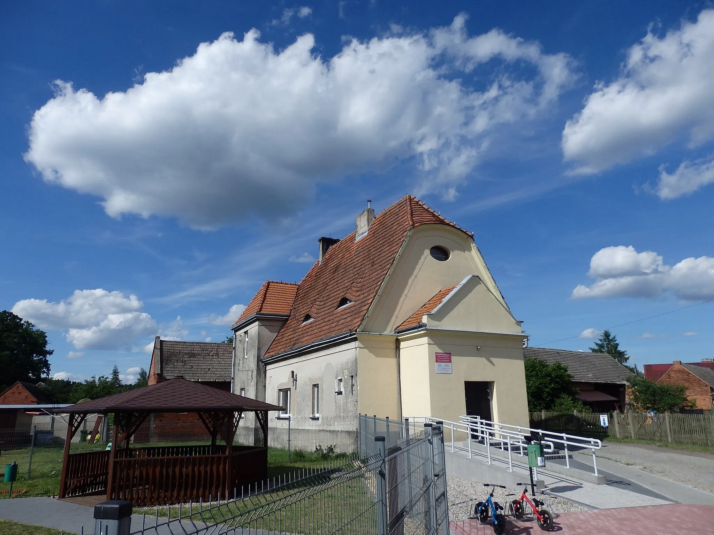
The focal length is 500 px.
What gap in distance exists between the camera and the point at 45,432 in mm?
30250

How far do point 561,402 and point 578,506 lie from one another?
20.2 m

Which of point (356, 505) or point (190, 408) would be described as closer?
point (356, 505)

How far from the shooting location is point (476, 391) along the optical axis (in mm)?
18969

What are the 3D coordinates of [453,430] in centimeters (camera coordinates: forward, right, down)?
(1511, 290, 489)

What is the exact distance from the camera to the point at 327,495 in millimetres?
4539

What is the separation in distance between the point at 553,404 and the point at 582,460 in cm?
1494

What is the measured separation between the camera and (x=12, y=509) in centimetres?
1075

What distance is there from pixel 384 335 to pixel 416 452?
35.1 feet

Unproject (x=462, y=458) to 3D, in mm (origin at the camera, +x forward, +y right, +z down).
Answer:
(13133, 2751, 4997)

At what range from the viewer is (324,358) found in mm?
19609

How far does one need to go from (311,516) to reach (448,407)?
1256cm

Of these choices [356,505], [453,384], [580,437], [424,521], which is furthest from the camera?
[453,384]

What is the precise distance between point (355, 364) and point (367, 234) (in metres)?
7.80

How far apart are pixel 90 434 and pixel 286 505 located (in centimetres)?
3315

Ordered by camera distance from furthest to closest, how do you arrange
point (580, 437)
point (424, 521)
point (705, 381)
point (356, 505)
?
1. point (705, 381)
2. point (580, 437)
3. point (424, 521)
4. point (356, 505)

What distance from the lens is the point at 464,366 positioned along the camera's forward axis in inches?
669

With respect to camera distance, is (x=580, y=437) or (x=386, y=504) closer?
(x=386, y=504)

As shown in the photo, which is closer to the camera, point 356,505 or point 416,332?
point 356,505

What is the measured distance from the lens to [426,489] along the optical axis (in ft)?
22.3

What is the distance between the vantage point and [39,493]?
42.2 ft

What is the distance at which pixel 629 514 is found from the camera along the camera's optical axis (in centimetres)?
913

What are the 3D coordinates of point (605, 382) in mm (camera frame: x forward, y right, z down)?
(37625, 18539, 8611)
